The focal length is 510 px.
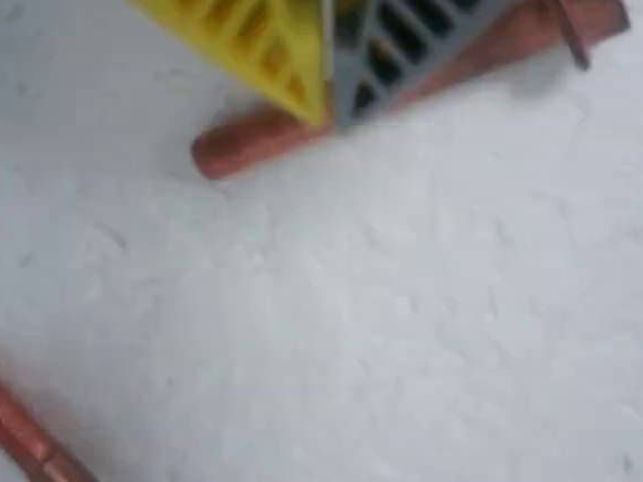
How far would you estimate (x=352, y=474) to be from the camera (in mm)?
167

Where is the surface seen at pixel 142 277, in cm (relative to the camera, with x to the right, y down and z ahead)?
(-5.7, 1.2, 16.3)

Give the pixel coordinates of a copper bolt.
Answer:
(506, 43)

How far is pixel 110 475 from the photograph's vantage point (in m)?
0.167

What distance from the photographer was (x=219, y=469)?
0.550ft

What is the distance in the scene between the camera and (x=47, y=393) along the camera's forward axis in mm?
167

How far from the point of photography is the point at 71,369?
0.167m

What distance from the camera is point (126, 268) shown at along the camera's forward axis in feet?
0.533

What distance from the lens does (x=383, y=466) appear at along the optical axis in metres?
0.167

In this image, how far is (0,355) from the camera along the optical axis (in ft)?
0.546

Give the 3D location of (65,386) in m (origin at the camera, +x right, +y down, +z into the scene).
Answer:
(-0.084, 0.047, 0.167)
